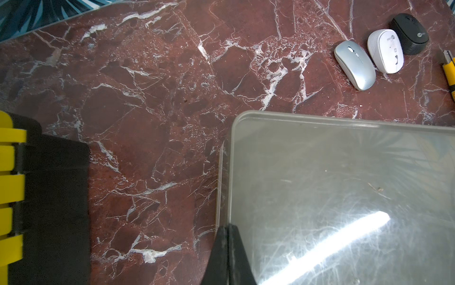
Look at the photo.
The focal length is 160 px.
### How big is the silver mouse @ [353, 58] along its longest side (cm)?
It's about 11.0 cm long.

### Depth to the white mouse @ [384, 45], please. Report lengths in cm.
The white mouse @ [384, 45] sits about 34.8 cm away.

